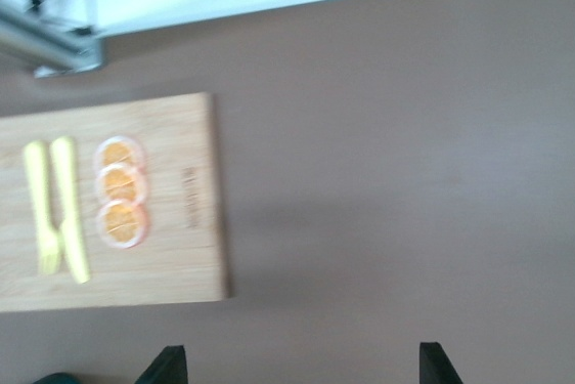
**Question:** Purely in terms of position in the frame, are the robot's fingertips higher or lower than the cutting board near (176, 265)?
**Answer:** The robot's fingertips are lower in the frame.

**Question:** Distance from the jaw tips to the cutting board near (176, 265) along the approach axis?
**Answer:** That'd be 29.2 cm.

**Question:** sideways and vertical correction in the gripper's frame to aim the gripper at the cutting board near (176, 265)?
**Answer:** Shift 16.4 cm left and 4.3 cm down.

